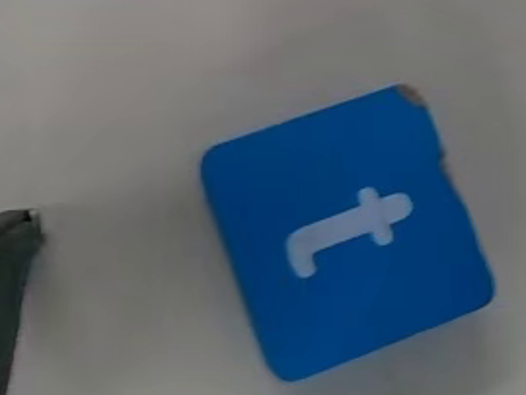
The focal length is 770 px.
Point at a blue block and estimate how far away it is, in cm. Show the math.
Location: (347, 230)
Edge pixels: (302, 117), (388, 342)
Size in pixels = sqrt((388 - 302)^2 + (342 - 117)^2) = 241 px
Actual size ≈ 2.9 cm
Depth = focal length * actual size / size in pixels = 770 * 2.9 / 241 = 9.3 cm
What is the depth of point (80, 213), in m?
0.10
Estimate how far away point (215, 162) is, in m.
0.09
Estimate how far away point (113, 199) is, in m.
0.10
